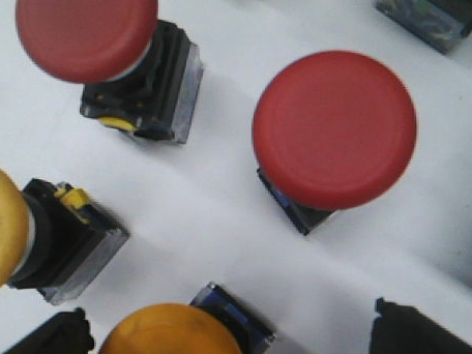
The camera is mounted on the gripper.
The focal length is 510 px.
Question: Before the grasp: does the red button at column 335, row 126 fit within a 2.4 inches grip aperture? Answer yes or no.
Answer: yes

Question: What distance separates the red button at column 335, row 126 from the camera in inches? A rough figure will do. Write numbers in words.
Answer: five inches

